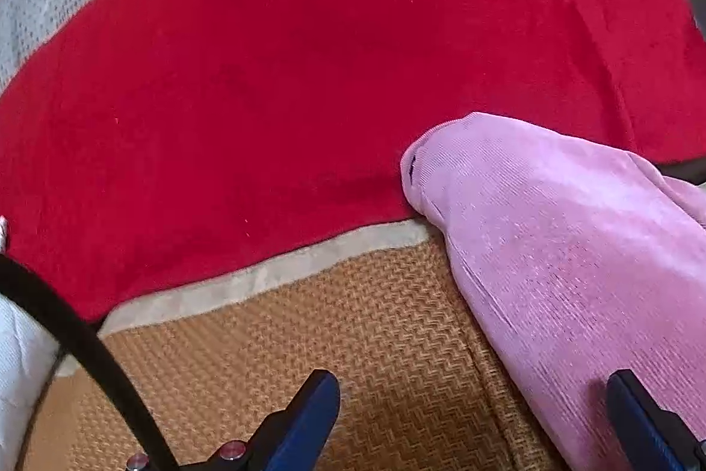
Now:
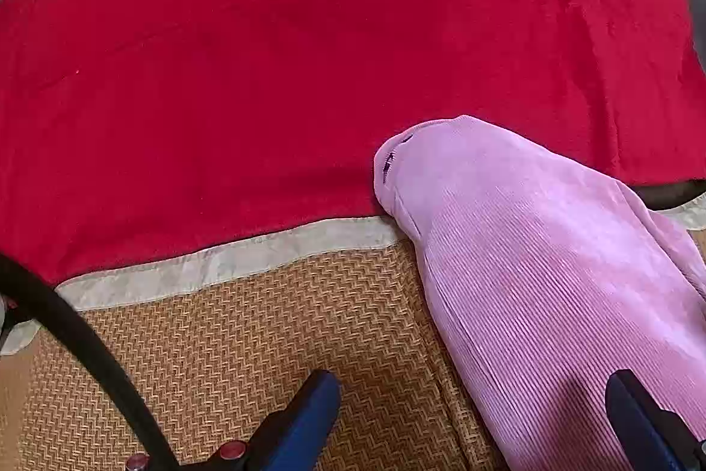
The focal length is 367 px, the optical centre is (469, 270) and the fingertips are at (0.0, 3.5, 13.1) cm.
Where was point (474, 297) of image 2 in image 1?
[504, 276]
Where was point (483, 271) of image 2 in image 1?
[510, 251]
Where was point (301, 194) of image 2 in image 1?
[336, 204]
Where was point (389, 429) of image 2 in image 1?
[431, 415]
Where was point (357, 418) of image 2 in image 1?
[399, 405]
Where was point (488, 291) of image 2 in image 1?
[517, 270]
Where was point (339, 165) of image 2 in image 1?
[369, 174]
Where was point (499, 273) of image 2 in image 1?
[526, 252]
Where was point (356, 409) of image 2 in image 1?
[398, 400]
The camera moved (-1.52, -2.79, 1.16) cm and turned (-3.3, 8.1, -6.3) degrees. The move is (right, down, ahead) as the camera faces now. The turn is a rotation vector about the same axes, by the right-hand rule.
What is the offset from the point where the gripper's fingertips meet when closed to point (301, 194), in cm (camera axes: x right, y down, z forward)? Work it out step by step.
Match in image 1: (336, 204)
Lens distortion: too large to triangulate
Depth by eye: about 30.8 cm
Right of the camera: about -15.5 cm
Down from the camera: about -7.0 cm
From the fingertips = (right, down, depth) - fingertips = (-15.5, -7.0, 30.8) - (0.0, 3.5, 13.1) = (-15.5, -10.5, 17.7) cm
Between the fingers? no
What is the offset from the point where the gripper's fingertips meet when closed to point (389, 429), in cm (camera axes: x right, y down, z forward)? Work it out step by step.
Match in image 1: (431, 415)
Lens distortion: too large to triangulate
Depth by eye: about 17.3 cm
Right of the camera: about -4.1 cm
Down from the camera: about 8.2 cm
From the fingertips = (right, down, depth) - fingertips = (-4.1, 8.2, 17.3) - (0.0, 3.5, 13.1) = (-4.1, 4.7, 4.2) cm
Between the fingers? no
